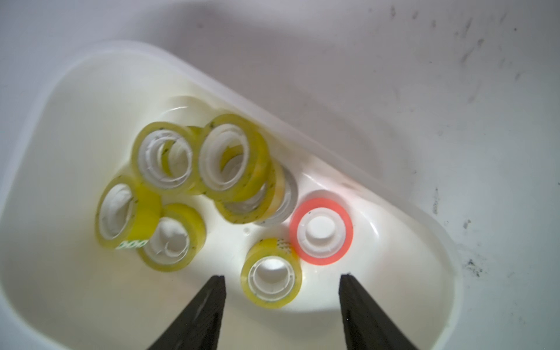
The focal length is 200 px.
**Question:** To grab the tape from the side while staying clear of the roll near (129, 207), approach from its left or right side, camera's view?
Options: right | left
**Answer:** right

**Question:** Measured horizontally, which is nearer the right border of the photo: the tape or the roll?
Options: the tape | the roll
**Answer:** the tape

**Question:** Scanning the photo bottom row first and moving up, which gets encountered earlier, the roll or the tape?
Options: the tape | the roll
**Answer:** the tape

**Question:** After rotating the image 180 degrees, would the tape be shown higher than the roll?
Options: yes | no
**Answer:** yes

